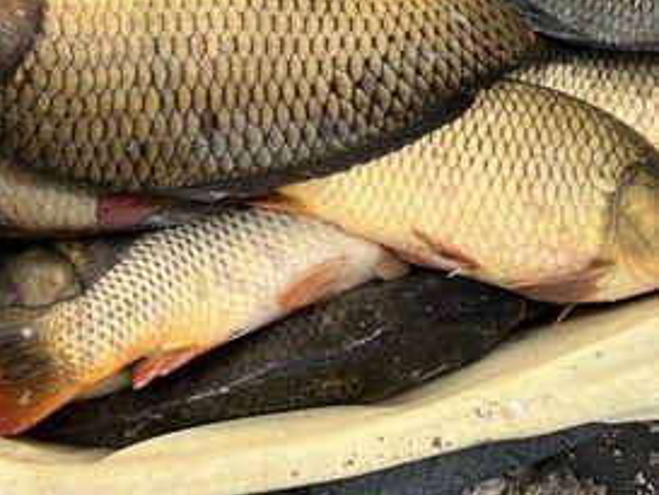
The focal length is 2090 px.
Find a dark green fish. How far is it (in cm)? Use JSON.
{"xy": [310, 358], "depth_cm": 124.8}
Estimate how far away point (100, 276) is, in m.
1.25
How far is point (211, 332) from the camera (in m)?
1.25
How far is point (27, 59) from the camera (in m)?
1.20
